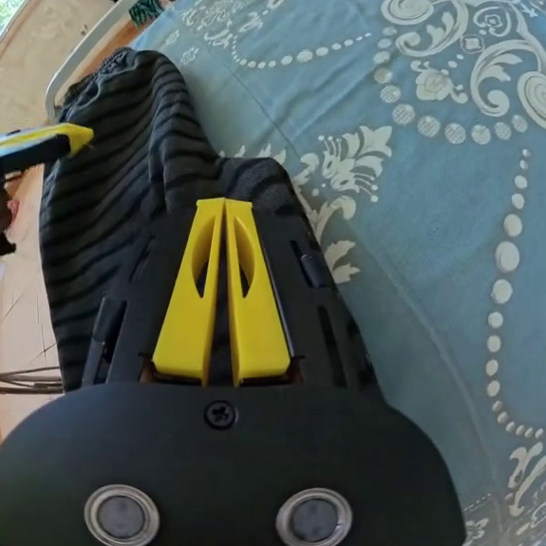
Compute the depth of the spot at (25, 385) in camera coordinates. No need to be exact. Spell it out. Answer: Seventy-nine centimetres.
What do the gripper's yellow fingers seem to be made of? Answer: They look like they are made of plastic.
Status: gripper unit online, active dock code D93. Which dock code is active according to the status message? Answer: Dock code D93.
Could you estimate how far the spot at (123, 164) is from the camera? No need to be exact. Spell it out. Answer: Twenty-four centimetres.
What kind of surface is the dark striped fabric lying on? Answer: It is lying on a surface covered by a blue cloth with pale scroll and floral designs.
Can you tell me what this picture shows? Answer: A black gripper with yellow fingers is held above a dark striped piece of fabric lying on a blue cloth with a pale ornate pattern, with part of another yellow-tipped device at the left.
How far apart are the spot at (232, 23) and the spot at (123, 164) in real space, point to point? No need to be exact. Spell it out. Answer: Twenty-five centimetres.
From where this photo was taken, how far away is the spot at (383, 208)? No need to be exact. Spell it out. Answer: Seventeen centimetres.
